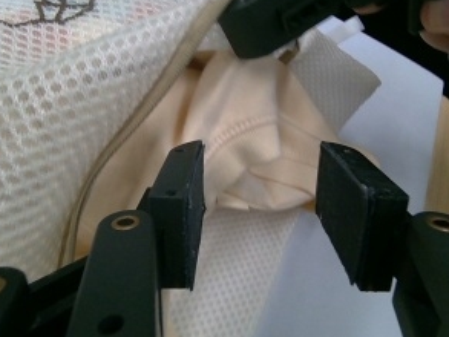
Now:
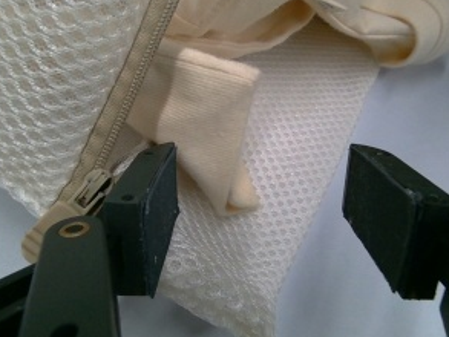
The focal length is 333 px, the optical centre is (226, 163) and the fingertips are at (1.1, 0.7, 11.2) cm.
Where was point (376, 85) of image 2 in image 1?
[298, 225]
